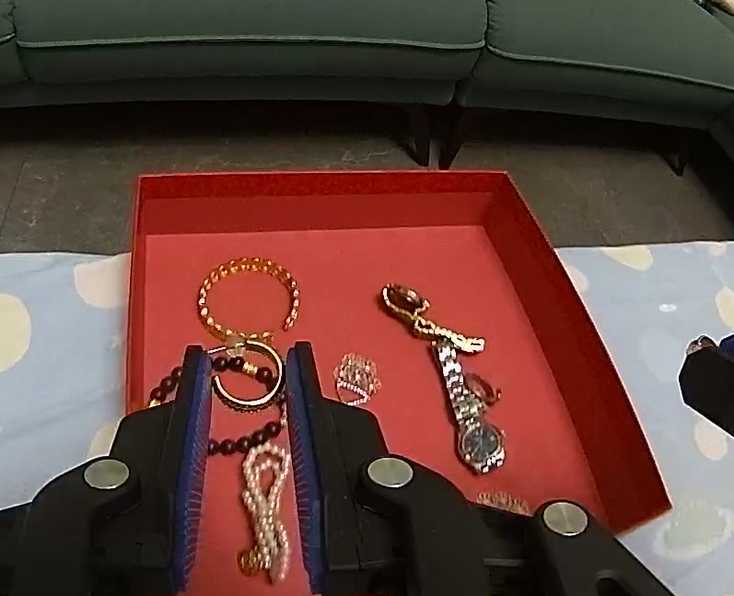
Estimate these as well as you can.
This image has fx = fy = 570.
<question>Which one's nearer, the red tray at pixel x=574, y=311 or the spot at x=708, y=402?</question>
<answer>spot at x=708, y=402</answer>
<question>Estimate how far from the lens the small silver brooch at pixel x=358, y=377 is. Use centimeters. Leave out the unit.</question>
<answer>30.7</answer>
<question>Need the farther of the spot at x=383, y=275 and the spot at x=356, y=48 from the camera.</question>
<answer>spot at x=356, y=48</answer>
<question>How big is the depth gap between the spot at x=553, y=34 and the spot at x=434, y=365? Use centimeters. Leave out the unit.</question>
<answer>49.6</answer>
